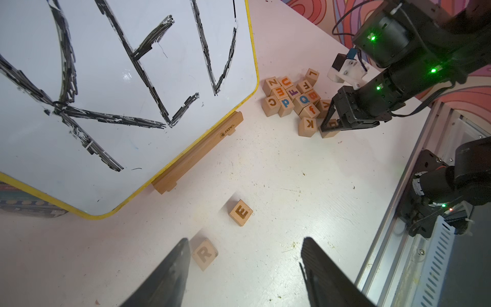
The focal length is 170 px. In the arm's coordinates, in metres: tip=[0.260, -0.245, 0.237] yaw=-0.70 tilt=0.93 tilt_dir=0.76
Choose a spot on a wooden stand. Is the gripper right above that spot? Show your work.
Wooden stand: at (164, 183)
Spot straight below the gripper: (226, 242)
Gap right in the picture ≈ -0.101 m
Gap up in the picture ≈ 0.076 m
Picture right, in the arm's axes = (cos(yaw), sin(yaw)) = (cos(-0.70), sin(-0.70)) = (0.765, -0.644)
Picture up, in the arm's axes = (-sin(yaw), cos(yaw)) = (0.644, 0.765)
Move = gap right · picture right + gap up · picture up = -0.101 · (0.765, -0.644) + 0.076 · (0.644, 0.765) = (-0.028, 0.123) m
Target = tip + move = (0.260, -0.245) + (-0.028, 0.123) = (0.232, -0.122) m
Distance to move = √((-0.028)² + 0.123²) = 0.126 m
Lined up (within 0.02 m)? 0.126 ≥ 0.02, so no
